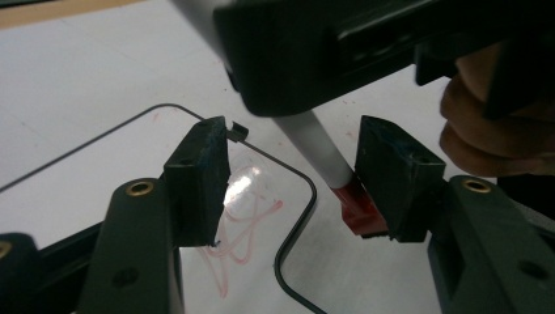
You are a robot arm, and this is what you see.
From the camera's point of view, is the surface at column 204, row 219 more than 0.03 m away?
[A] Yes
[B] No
A
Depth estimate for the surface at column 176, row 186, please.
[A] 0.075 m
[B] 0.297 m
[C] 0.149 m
A
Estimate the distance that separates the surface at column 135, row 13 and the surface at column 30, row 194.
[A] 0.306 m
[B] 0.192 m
A
